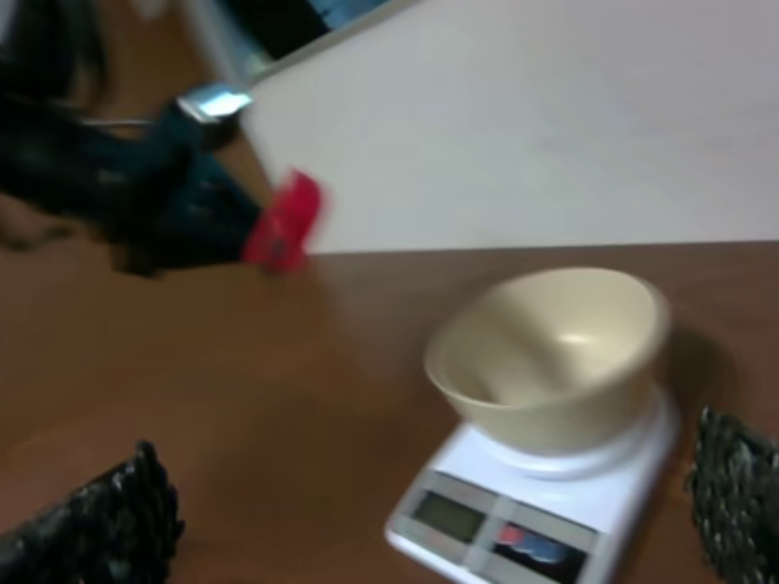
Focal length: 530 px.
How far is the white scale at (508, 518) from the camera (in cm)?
36.4
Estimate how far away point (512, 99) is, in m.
0.650
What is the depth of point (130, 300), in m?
0.921
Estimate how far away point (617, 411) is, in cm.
32.9
